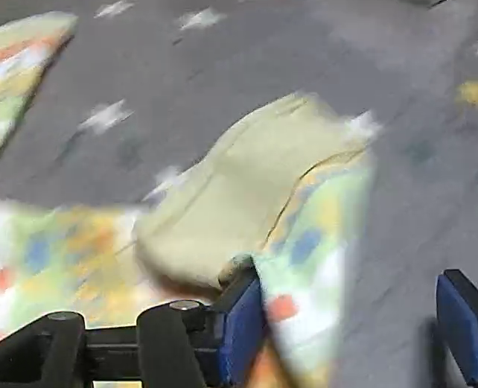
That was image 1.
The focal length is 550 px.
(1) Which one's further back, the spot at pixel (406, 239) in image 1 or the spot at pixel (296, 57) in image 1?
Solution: spot at pixel (296, 57) in image 1
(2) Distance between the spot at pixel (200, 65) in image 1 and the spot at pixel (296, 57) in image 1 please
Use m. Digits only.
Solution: 0.055
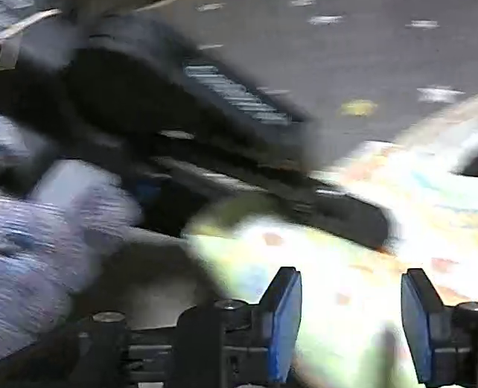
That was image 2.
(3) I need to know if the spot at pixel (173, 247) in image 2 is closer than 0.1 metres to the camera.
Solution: No.
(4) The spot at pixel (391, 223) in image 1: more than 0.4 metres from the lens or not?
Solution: No.
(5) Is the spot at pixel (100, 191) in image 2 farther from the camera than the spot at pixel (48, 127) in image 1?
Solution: No.
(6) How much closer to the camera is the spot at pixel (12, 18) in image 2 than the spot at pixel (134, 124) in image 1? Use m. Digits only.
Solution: 0.093
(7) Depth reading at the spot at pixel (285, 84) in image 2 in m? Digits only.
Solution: 0.420
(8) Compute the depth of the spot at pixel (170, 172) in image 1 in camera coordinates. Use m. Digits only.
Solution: 0.239
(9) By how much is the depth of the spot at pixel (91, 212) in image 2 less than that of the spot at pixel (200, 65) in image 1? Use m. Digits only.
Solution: 0.124
